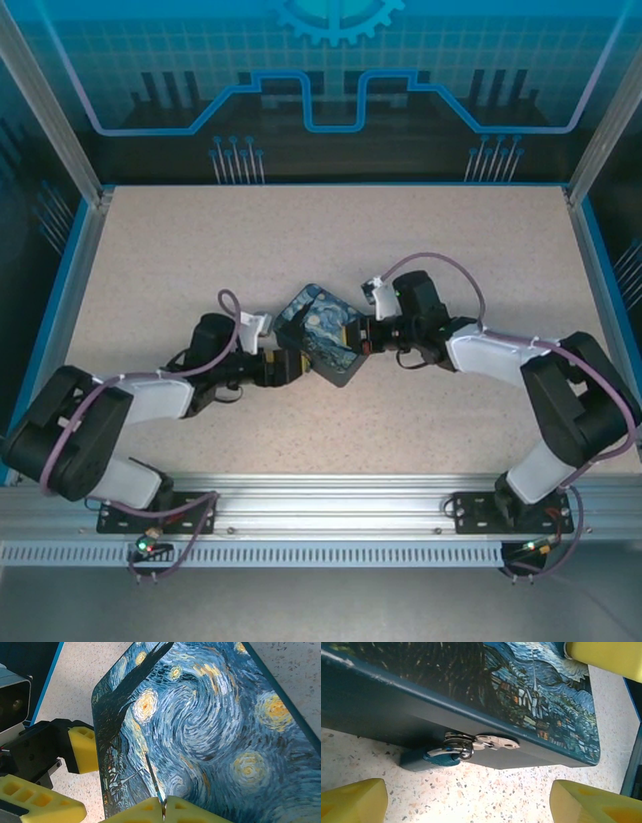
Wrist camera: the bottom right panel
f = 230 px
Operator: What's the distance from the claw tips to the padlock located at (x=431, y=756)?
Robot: 2.8 centimetres
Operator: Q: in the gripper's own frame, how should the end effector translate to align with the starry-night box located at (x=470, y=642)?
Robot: 0.0 centimetres to the right and 5.5 centimetres up
